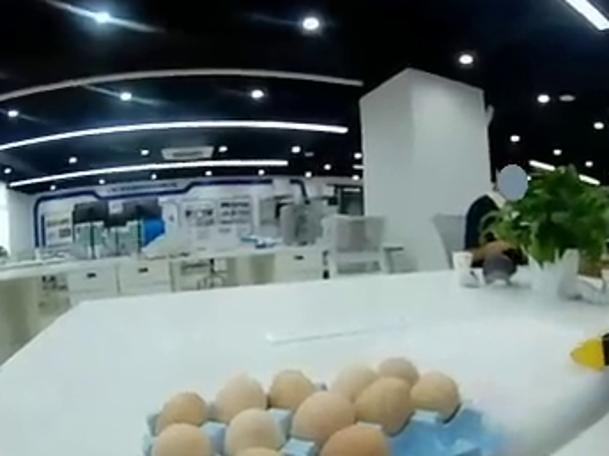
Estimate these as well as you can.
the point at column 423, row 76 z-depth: 363 cm
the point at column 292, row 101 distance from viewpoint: 510 cm
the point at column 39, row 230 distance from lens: 528 cm
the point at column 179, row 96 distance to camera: 458 cm
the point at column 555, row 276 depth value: 80 cm
